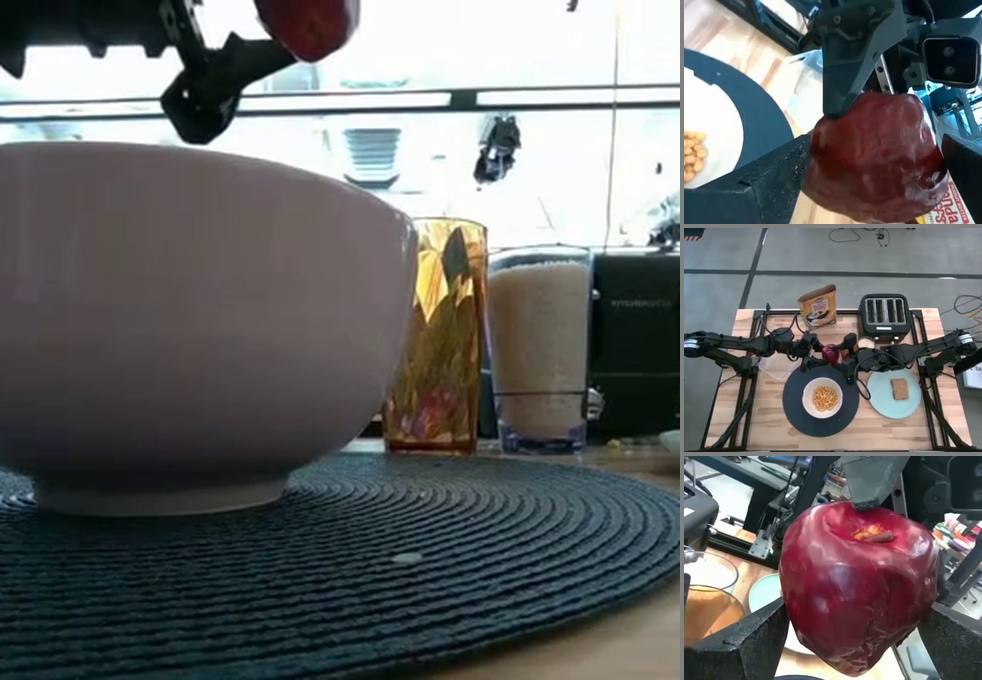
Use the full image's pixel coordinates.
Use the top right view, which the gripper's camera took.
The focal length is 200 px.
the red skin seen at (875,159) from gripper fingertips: 0.8 in.
